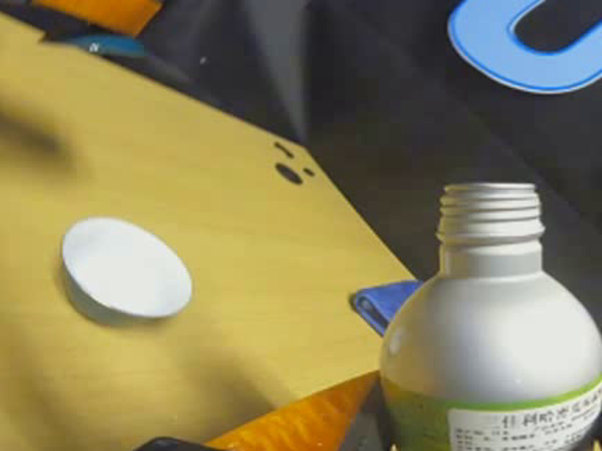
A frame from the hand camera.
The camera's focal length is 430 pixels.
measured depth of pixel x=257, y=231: 0.424 m.
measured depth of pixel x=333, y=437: 0.102 m.
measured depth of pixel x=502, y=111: 0.474 m.
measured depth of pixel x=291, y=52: 0.698 m.
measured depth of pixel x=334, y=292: 0.429 m.
